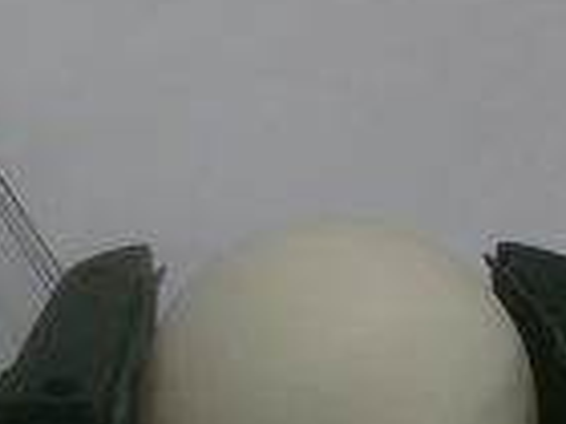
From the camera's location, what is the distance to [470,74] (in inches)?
13.62

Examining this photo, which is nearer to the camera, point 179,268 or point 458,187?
point 179,268

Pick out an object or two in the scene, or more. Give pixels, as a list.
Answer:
- ball (337, 417)

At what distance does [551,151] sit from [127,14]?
16.2cm

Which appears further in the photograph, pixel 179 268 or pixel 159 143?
pixel 159 143

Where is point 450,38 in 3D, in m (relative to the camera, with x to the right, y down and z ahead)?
(0.066, -0.069, 0.359)

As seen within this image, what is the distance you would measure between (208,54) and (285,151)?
50mm

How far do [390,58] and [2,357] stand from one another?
192 mm

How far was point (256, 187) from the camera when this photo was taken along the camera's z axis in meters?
0.28

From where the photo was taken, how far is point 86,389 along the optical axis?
73 mm

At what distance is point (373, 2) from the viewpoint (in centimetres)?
36.2

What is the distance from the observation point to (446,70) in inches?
13.51

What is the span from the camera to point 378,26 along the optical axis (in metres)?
0.35

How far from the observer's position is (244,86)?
1.004ft

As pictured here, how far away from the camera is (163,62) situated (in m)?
0.30

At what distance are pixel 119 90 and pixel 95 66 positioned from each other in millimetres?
13

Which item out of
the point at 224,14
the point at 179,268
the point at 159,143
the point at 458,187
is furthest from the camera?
the point at 224,14

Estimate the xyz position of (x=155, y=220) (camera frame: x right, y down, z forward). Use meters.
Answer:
(-0.038, 0.003, 0.256)
